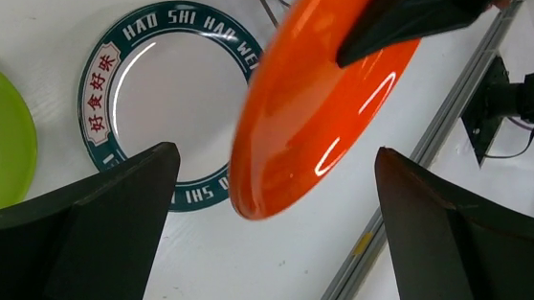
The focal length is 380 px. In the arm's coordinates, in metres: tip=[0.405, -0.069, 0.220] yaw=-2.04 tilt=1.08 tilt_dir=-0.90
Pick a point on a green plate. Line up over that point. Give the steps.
Green plate: at (9, 132)
Where the gripper would land: (267, 153)
Error right in the picture: about -0.084 m
Error up in the picture: about 0.006 m
Picture right, in the arm's axes = (cos(yaw), sin(yaw)) = (cos(-2.04), sin(-2.04)) = (-0.452, -0.892)
Picture up, in the arm's axes = (-sin(yaw), cos(yaw)) = (0.892, -0.452)
Move = error right * picture right + error up * picture up = -0.084 * (-0.452, -0.892) + 0.006 * (0.892, -0.452) = (0.043, 0.072) m
New position = tip + move = (0.405, -0.069) + (0.043, 0.072) = (0.448, 0.003) m
Distance to move = sqrt(0.043^2 + 0.072^2) = 0.084 m
Lined up to begin with (within 0.02 m)? 0.084 >= 0.02, so no
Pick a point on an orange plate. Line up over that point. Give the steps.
Orange plate: at (309, 107)
Where the gripper would land: (267, 153)
Error right in the picture: about 0.028 m
Error up in the picture: about 0.020 m
Picture right, in the arm's axes = (cos(yaw), sin(yaw)) = (cos(-2.04), sin(-2.04)) = (-0.452, -0.892)
Picture up, in the arm's axes = (-sin(yaw), cos(yaw)) = (0.892, -0.452)
Move = error right * picture right + error up * picture up = 0.028 * (-0.452, -0.892) + 0.020 * (0.892, -0.452) = (0.005, -0.034) m
New position = tip + move = (0.405, -0.069) + (0.005, -0.034) = (0.410, -0.103) m
Distance to move = sqrt(0.005^2 + (-0.034)^2) = 0.034 m
Lined up to begin with (within 0.02 m)? 0.034 >= 0.02, so no
